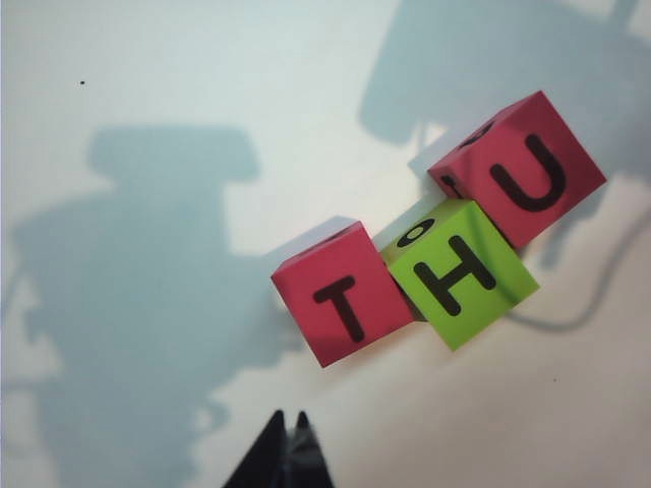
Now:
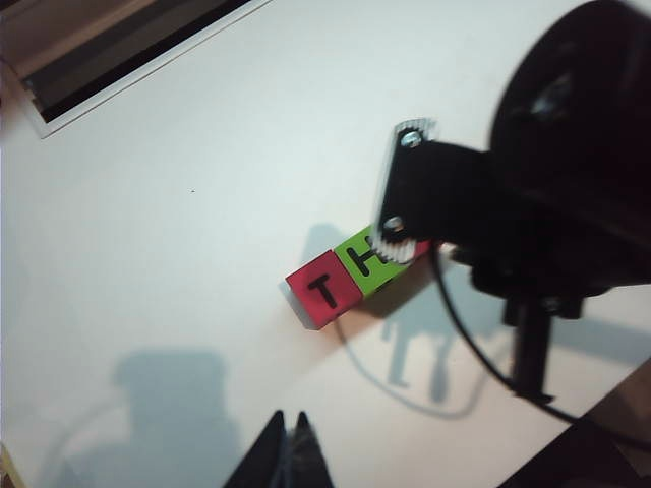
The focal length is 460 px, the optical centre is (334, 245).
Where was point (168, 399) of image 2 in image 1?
[100, 439]
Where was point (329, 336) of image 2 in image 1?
hidden
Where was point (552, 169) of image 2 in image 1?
moved
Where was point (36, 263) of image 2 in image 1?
out of view
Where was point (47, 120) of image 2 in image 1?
out of view
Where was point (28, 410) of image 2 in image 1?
out of view
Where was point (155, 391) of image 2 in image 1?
[78, 430]
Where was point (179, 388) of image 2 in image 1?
[115, 425]
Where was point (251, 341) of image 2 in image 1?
[221, 352]
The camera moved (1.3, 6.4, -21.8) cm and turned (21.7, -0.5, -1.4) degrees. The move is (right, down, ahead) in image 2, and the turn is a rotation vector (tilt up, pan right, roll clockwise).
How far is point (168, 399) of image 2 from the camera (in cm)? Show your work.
Match in image 1: (100, 439)
Lens distortion: small
Corrected for the turn = (100, 439) rotated by (-21.7, 0.5, 1.4) degrees = (30, 688)
Disparity in y = 688 - 399 = 289 px
Pixels from centre = 688 - 245 = 443 px
Depth = (focal length × move down - pixels from centre × move ahead) / disparity = (460 × 6.4 - 443 × (-21.8)) / 289 = (2944 - (-9657.4)) / 289 = 12601.4 / 289 = 43.6 cm
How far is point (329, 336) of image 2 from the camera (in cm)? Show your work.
Match in image 1: hidden, so can't triangulate
Estimated depth ≈ 44.7 cm
